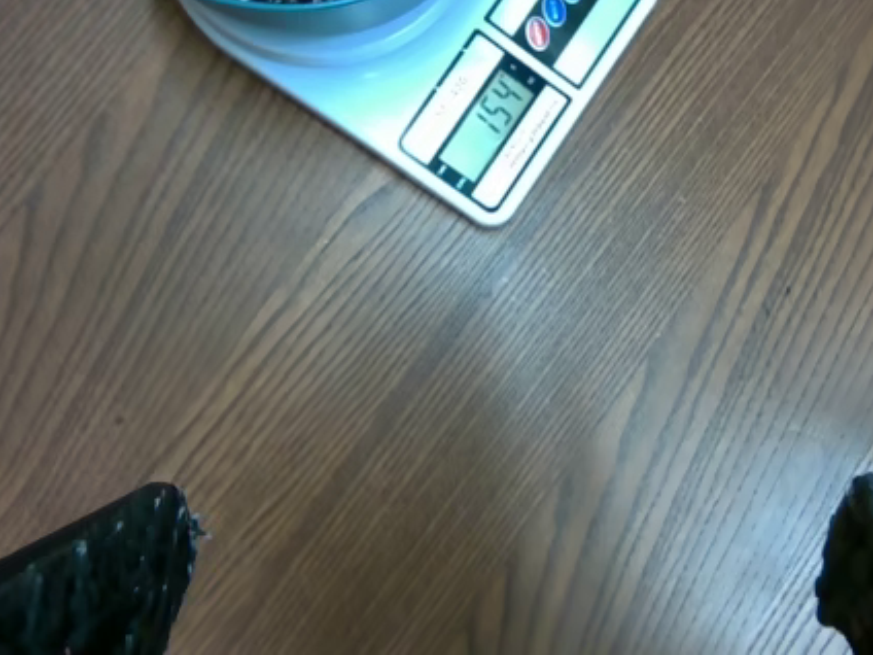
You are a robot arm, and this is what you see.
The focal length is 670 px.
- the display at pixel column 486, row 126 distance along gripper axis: 24.2 cm
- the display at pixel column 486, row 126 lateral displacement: left: 1.5 cm
